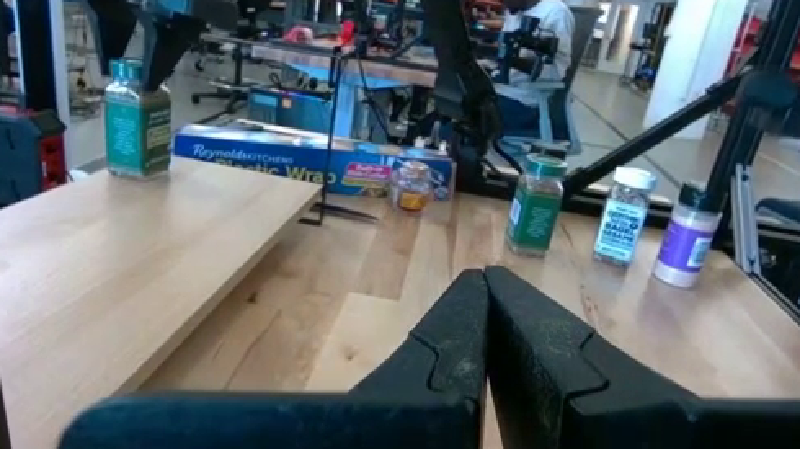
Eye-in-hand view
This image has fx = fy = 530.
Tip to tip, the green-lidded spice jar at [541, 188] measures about 11.1cm.
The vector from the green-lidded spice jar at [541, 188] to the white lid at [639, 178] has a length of 11.1cm.
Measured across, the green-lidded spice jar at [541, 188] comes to 4.9cm.
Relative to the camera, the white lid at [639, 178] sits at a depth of 58.0cm.
